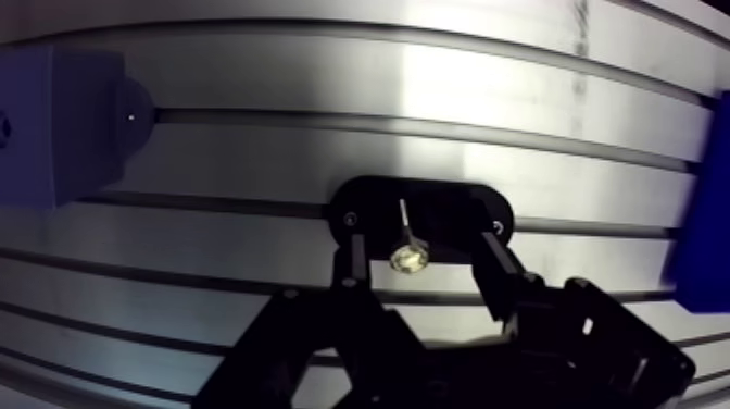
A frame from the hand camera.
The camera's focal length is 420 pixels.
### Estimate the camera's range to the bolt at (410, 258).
Around 18.3 cm.

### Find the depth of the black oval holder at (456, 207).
Around 21.4 cm.

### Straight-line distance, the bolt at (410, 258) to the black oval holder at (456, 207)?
Around 4.9 cm.

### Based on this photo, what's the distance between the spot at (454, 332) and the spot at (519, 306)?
Around 14.8 cm.

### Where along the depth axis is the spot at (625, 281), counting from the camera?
Around 24.6 cm.

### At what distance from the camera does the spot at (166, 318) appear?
Around 25.0 cm.

